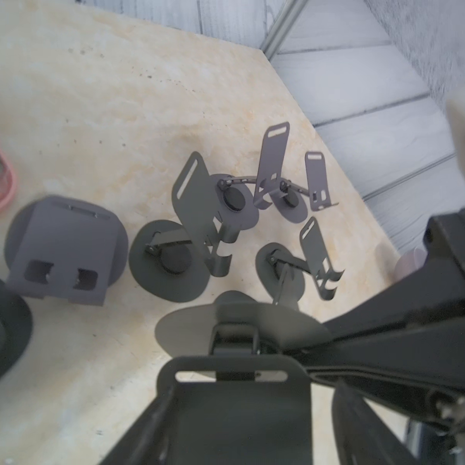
What lateral and vertical jog brings the TCP onto the line toward the dark grey phone stand near (66, 238)? Answer in centimetres.
Answer: left 14.0 cm, up 0.4 cm
Is the round base disc near (177, 288) to the gripper's left or to its right?
Answer: left
how far is the dark grey phone stand near (66, 238) in front of gripper along the direction its pointing
Answer in centimetres.
Answer: 11.7 cm
How far must the jaws travel forward to reach the level of the round base disc near (177, 288)? Answer in centimetres.
Answer: 14.7 cm
